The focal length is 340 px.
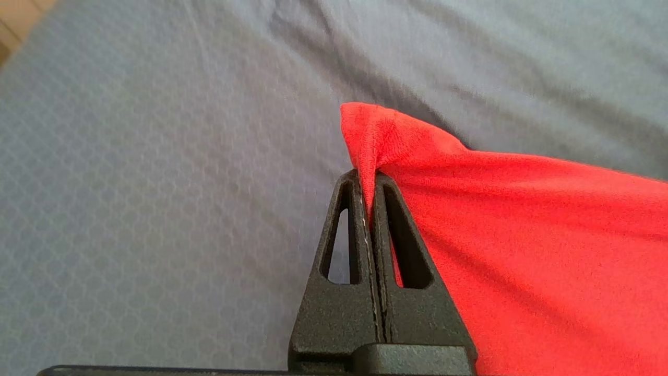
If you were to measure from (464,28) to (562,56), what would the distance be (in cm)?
6.4

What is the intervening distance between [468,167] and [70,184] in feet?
0.615

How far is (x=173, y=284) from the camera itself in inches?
5.60

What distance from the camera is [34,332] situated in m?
0.133

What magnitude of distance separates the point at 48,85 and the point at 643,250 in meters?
0.310

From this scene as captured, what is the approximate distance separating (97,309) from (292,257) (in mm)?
81

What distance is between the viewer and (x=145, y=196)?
0.526ft

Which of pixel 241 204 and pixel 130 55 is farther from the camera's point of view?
pixel 130 55

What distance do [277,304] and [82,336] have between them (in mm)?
77

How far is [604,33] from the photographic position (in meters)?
0.226

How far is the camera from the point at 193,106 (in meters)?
0.186

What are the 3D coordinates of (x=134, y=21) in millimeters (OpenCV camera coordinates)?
(-129, -111, 216)

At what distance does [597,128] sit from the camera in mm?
188

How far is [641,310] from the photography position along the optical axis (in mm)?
132

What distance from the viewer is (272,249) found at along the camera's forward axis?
150mm

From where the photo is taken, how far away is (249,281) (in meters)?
0.144

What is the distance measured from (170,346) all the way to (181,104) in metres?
0.123

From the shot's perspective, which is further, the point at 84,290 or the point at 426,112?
the point at 426,112

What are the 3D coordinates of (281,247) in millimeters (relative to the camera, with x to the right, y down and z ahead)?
(-24, 24, 151)

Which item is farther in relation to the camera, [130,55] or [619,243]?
[130,55]

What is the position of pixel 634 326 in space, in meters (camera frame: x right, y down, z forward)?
(0.115, 0.051, 0.130)
